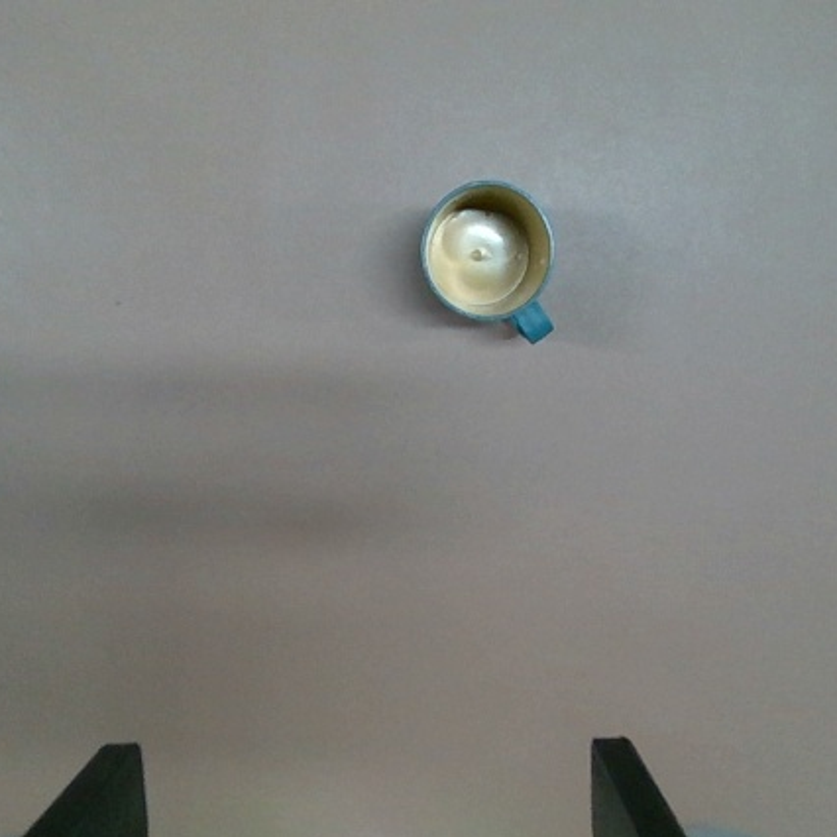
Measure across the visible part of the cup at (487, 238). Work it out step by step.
True span ≈ 9.2 cm
Edges: (485, 321), (489, 182)
Apparent span = sqrt((489 - 485)^2 + (321 - 182)^2) = 139 px
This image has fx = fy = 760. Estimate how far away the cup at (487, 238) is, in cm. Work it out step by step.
Depth = focal length * true span / apparent span = 760 * 9.2 / 139 = 50.3 cm
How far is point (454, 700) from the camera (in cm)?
64.6
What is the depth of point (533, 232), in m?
0.52
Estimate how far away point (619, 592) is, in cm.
61.8
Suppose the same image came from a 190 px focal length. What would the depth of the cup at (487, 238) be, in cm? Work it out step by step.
Depth = focal length * true span / apparent span = 190 * 9.2 / 139 = 12.6 cm
